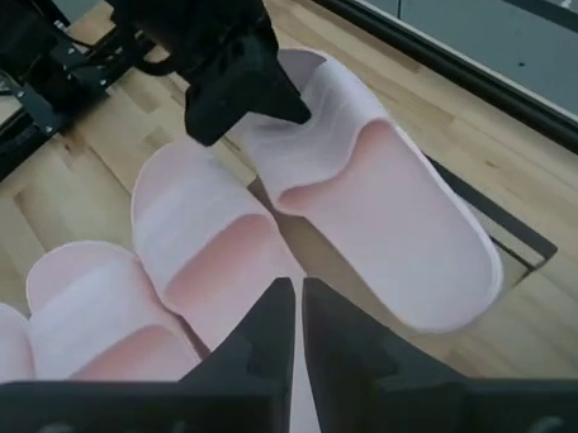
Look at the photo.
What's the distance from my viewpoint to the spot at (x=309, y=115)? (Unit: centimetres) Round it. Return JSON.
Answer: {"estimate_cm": 33}
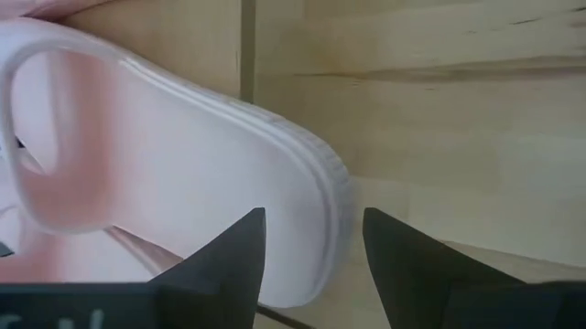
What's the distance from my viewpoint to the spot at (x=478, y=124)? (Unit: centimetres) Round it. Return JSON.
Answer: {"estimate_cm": 22}
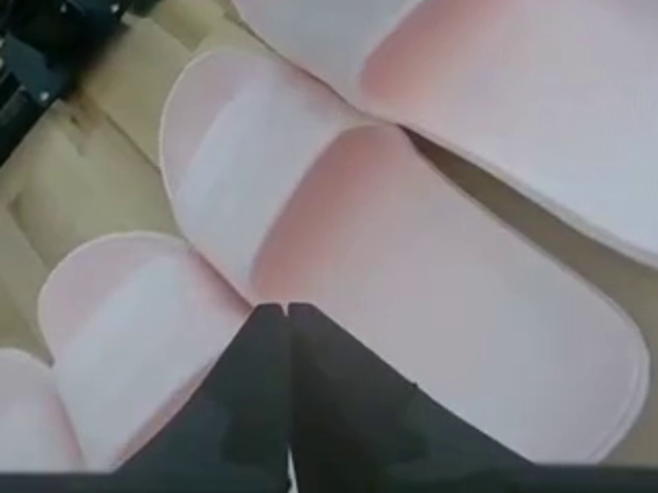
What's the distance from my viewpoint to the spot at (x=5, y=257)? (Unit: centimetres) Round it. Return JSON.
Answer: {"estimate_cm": 59}
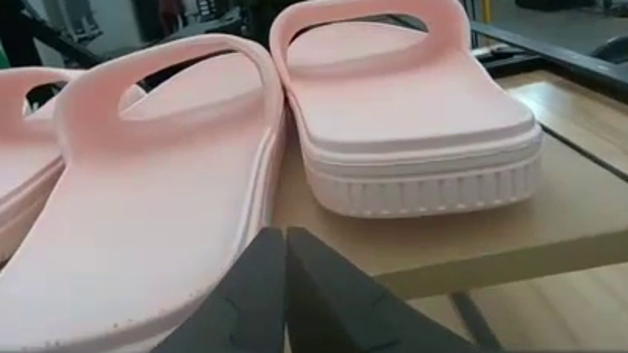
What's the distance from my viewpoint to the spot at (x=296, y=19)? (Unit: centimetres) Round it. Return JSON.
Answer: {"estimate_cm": 26}
